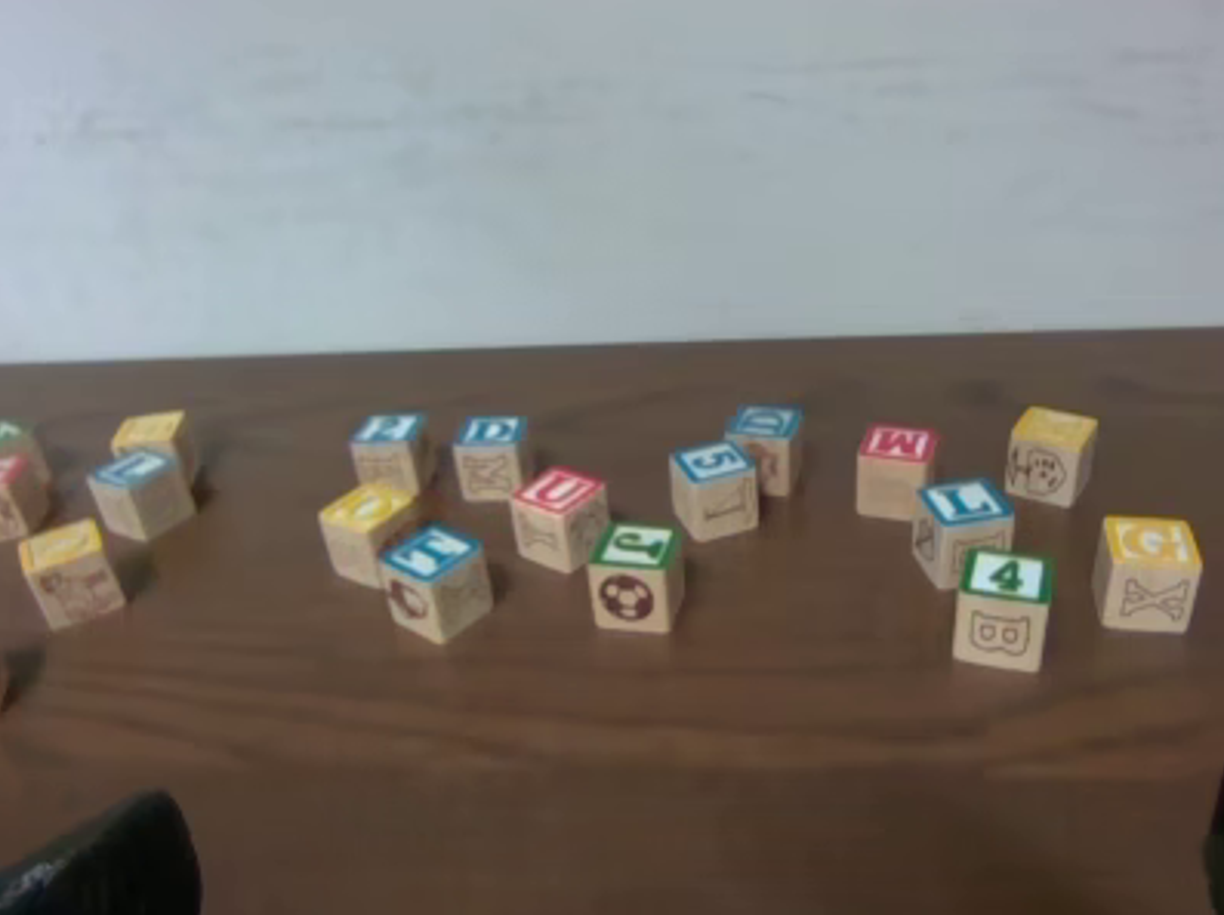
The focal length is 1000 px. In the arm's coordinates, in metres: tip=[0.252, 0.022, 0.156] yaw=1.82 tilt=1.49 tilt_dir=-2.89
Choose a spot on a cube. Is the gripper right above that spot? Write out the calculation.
Cube: pixel (1151, 553)
Going straight down, the gripper lands: below the picture
Offset right in the picture ≈ 0.160 m
Offset up in the picture ≈ 0.234 m
Picture right, in the arm's axes = (cos(yaw), sin(yaw)) = (cos(1.82), sin(1.82)) = (-0.247, 0.969)
Picture up, in the arm's axes = (-sin(yaw), cos(yaw)) = (-0.969, -0.247)
Move = offset right * picture right + offset up * picture up = 0.160 * (-0.247, 0.969) + 0.234 * (-0.969, -0.247) = (-0.266, 0.097) m
Goal = tip + move = (0.252, 0.022) + (-0.266, 0.097) = (-0.014, 0.119) m
Length of the move = sqrt((-0.266)^2 + 0.097^2) = 0.283 m
Lined up (within 0.02 m)? 0.283 >= 0.02, so no
